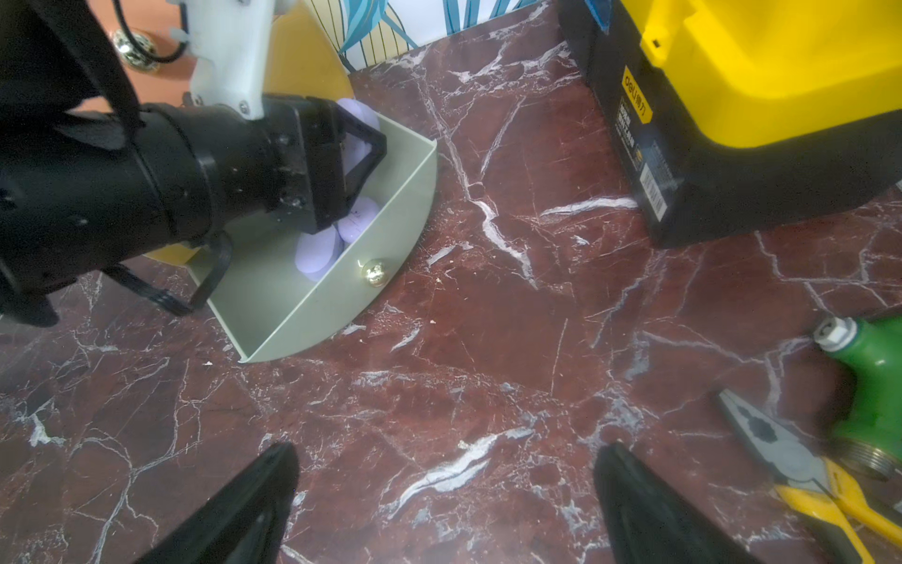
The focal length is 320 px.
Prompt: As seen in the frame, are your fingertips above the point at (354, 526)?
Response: yes

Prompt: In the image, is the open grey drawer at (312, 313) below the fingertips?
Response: no

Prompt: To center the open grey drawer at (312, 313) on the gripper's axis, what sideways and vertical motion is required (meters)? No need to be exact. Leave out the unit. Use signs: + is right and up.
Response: -0.10, -0.05

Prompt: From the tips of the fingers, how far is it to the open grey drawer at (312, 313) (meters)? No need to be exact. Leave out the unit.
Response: 0.19

